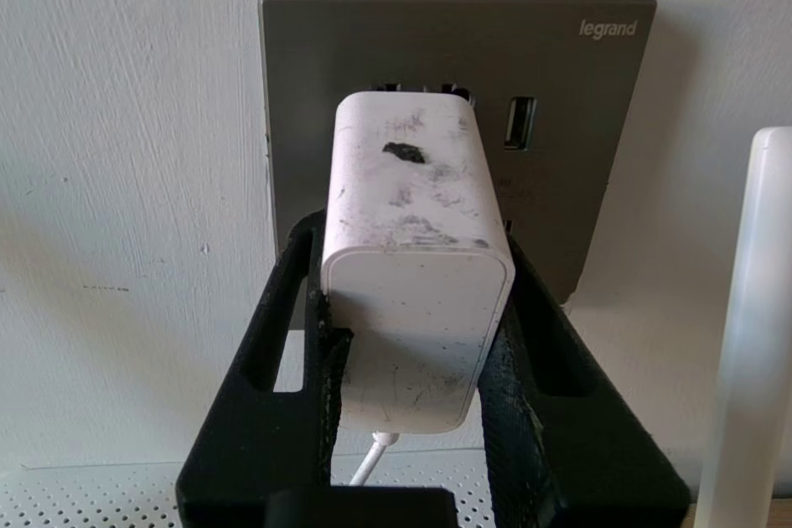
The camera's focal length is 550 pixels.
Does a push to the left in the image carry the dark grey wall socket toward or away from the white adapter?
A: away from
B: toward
B

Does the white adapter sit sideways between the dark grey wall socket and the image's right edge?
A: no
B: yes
A

